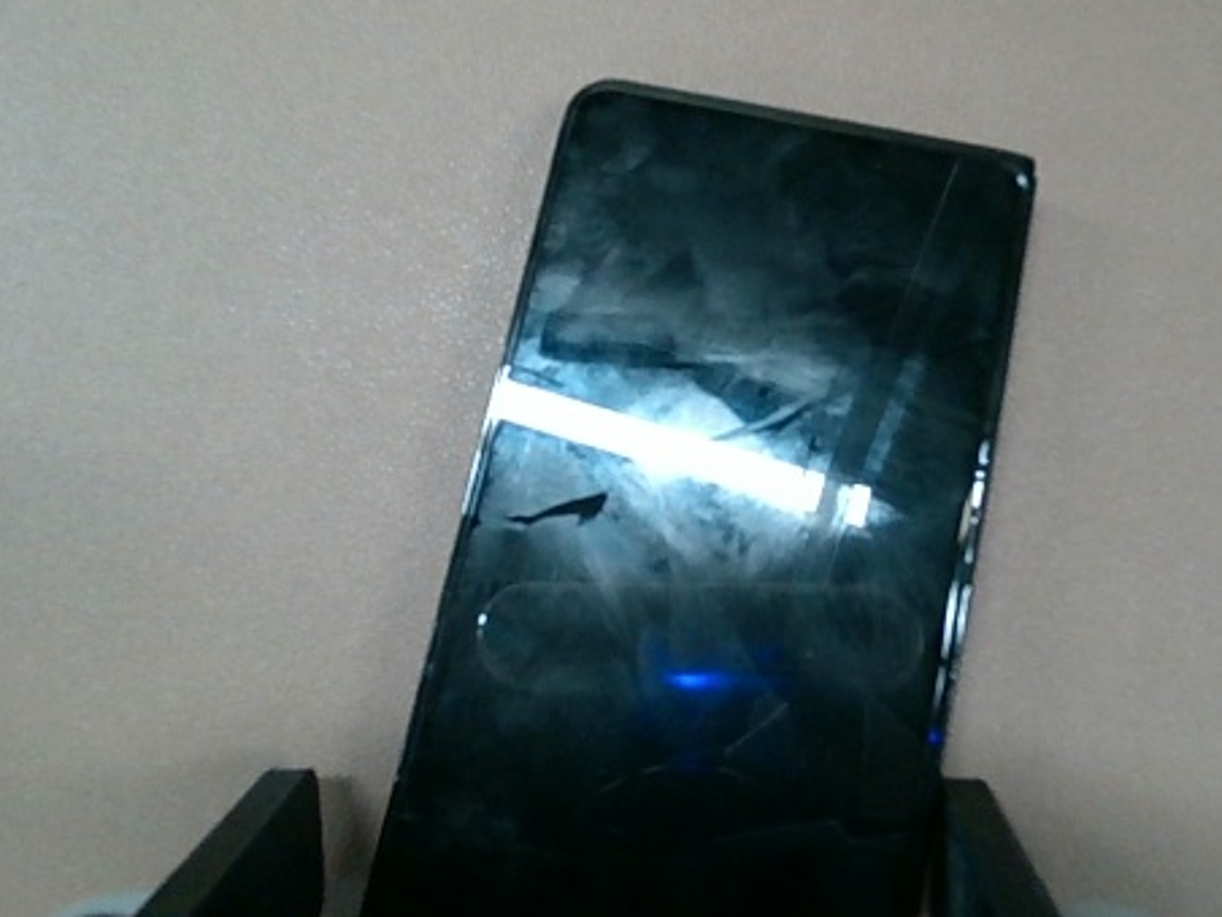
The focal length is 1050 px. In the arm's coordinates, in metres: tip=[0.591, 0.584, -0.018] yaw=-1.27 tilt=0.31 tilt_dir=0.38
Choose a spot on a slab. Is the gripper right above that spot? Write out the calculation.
Slab: at (725, 637)
Where the gripper would land: (634, 804)
Error right in the picture ≈ 0.014 m
Error up in the picture ≈ 0.026 m
Picture right, in the arm's axes = (cos(yaw), sin(yaw)) = (cos(-1.27), sin(-1.27)) = (0.296, -0.955)
Picture up, in the arm's axes = (-sin(yaw), cos(yaw)) = (0.955, 0.296)
Move = error right * picture right + error up * picture up = 0.014 * (0.296, -0.955) + 0.026 * (0.955, 0.296) = (0.029, -0.006) m
New position = tip + move = (0.591, 0.584) + (0.029, -0.006) = (0.620, 0.578) m
Length of the move = sqrt(0.029^2 + (-0.006)^2) = 0.030 m
Lined up (within 0.02 m)? 0.030 >= 0.02, so no
